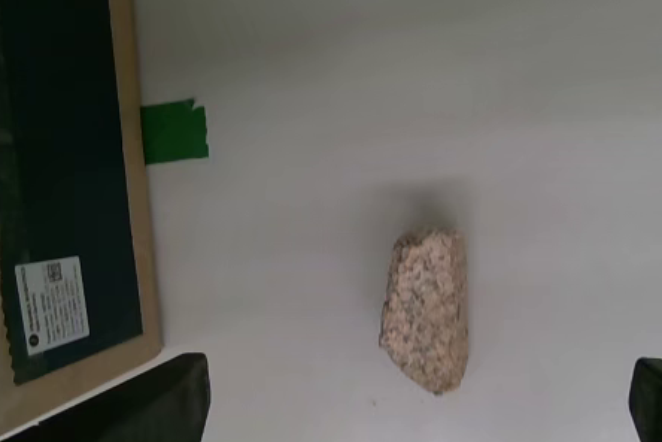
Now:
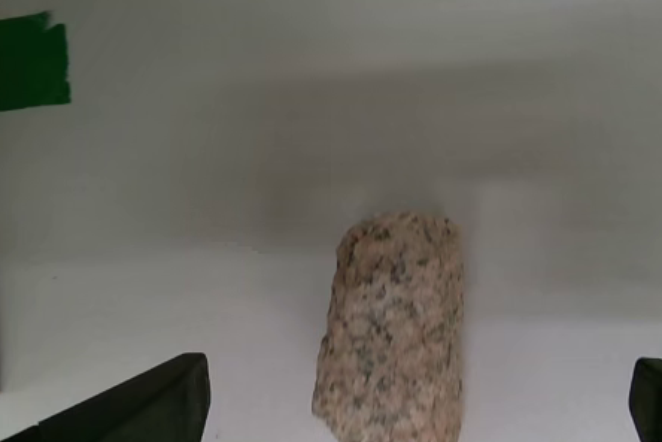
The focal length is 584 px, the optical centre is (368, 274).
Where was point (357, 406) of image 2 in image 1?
[405, 341]
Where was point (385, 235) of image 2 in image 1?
[419, 243]
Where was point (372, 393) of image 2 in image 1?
[413, 333]
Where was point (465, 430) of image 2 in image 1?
[472, 362]
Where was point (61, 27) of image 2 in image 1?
[202, 108]
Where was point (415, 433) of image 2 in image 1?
[439, 358]
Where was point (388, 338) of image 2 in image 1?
[422, 301]
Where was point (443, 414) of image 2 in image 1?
[456, 348]
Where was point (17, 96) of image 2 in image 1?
[173, 153]
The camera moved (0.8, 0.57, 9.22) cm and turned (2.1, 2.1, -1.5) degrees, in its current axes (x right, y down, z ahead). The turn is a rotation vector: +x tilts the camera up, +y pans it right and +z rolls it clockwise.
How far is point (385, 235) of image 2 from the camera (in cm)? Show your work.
Same point in image 1: (419, 243)
Lens distortion: small
With the camera's turn undone = (419, 243) rotated by (-2.1, -2.1, 1.5) degrees = (398, 266)
Parallax in y = 266 - 235 = 31 px
Pixels from centre = 266 - 274 = -8 px
Depth = (focal length * move down - pixels from centre * move ahead) / parallax = (584 * 0.57 - (-8) * 9.22) / 31 = (332.88 - (-73.76)) / 31 = 406.64 / 31 = 13.1 cm
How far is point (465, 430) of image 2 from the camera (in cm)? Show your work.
Same point in image 1: (472, 362)
Lens distortion: small
With the camera's turn undone = (472, 362) rotated by (-2.1, -2.1, 1.5) degrees = (448, 386)
Parallax in y = 386 - 430 = -44 px
Pixels from centre = 386 - 274 = 112 px
Depth = (focal length * move down - pixels from centre * move ahead) / parallax = (584 * 0.57 - 112 * 9.22) / (-44) = (332.88 - 1032.64) / (-44) = -699.76 / (-44) = 15.9 cm
